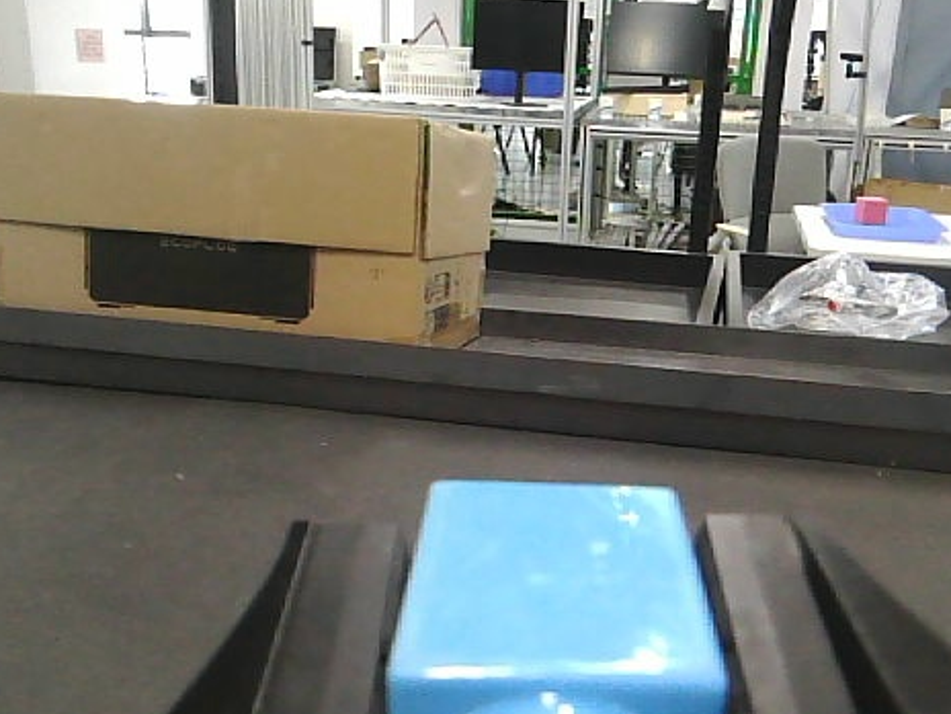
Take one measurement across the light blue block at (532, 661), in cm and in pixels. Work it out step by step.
Physical span ≈ 2.9 cm
Edges: (388, 661), (726, 661)
Span in the image = 726 - 388 = 338 px
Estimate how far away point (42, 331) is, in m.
1.02
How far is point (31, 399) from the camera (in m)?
1.01
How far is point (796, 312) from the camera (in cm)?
157.2
